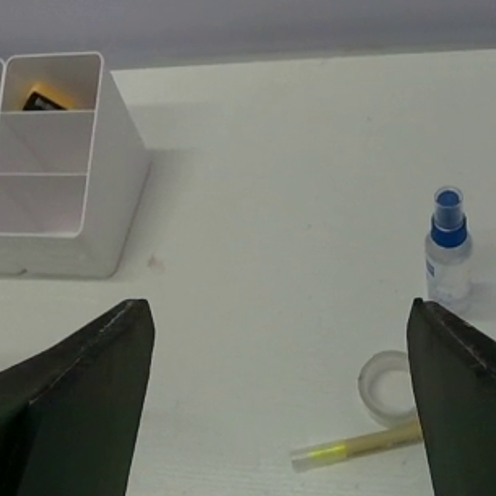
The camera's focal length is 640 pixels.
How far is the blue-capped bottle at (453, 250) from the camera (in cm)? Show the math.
Actual span ≈ 2.8 cm
Edge pixels: (426, 250), (470, 250)
Span in the image = 470 - 426 = 44 px
Distance = focal length · actual span / span in the image = 640 · 2.8 / 44 = 40.7 cm
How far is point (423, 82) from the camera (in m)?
0.630
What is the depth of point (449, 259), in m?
0.421
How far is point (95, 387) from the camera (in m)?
0.107
